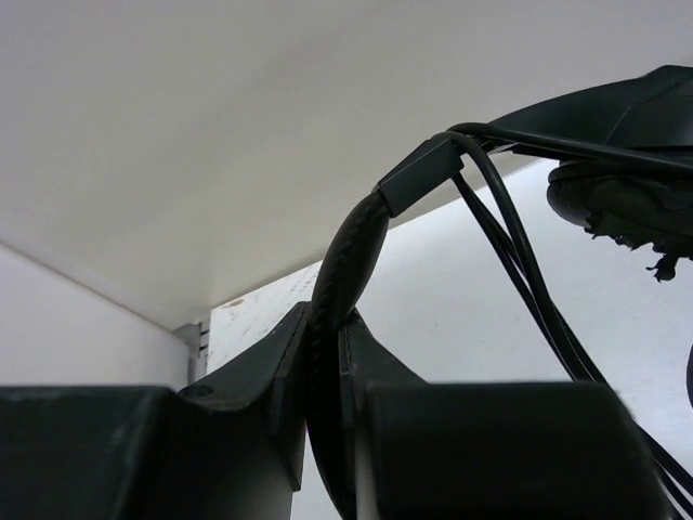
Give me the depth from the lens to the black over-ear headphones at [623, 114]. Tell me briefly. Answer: It's about 11.0 centimeters away.
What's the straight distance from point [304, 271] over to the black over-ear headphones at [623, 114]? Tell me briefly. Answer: Around 57.9 centimeters, point to point.
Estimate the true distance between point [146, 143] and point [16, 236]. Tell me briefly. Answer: It comes to 24.6 centimeters.
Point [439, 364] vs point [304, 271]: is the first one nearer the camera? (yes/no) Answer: Yes
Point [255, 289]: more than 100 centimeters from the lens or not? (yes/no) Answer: No
